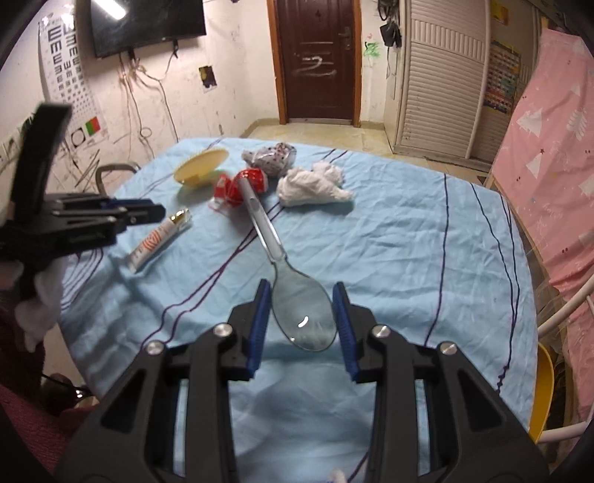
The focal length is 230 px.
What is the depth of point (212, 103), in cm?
155.2
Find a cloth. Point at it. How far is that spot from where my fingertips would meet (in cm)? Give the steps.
Where the fingertips would meet: pixel (303, 297), depth: about 12.9 cm
Cloth: pixel (302, 187), depth: about 22.1 cm
Forward = object depth - fingertip depth = 22.1 - 12.9 = 9.2 cm
Right of the fingertips: about 0.0 cm
Down from the fingertips: about -8.3 cm
Distance = sqrt(forward^2 + right^2 + down^2) = sqrt(9.2^2 + 0.0^2 + (-8.3)^2) = 12.4 cm
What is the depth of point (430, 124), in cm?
154.6
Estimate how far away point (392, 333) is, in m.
0.074
